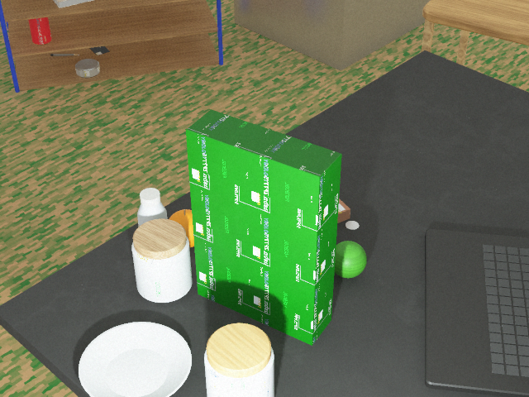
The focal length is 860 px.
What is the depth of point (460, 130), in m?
1.636
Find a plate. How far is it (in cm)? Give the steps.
Position in the image: (135, 361)
Opposite edges: (80, 359), (191, 359)
Span in pixels = 191 - 80 = 111 px
Real span ≈ 15.1 cm
Depth = focal length · real span / span in pixels = 860 · 15.1 / 111 = 117.0 cm
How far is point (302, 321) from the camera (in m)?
1.192
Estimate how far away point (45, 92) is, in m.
2.988
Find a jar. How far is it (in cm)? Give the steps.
Position in the image: (239, 362)
Opposite edges: (204, 360), (273, 360)
Span in pixels = 273 - 204 = 69 px
Real span ≈ 8.5 cm
Depth = focal length · real span / span in pixels = 860 · 8.5 / 69 = 105.9 cm
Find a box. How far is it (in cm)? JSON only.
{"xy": [264, 222], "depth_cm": 112.4}
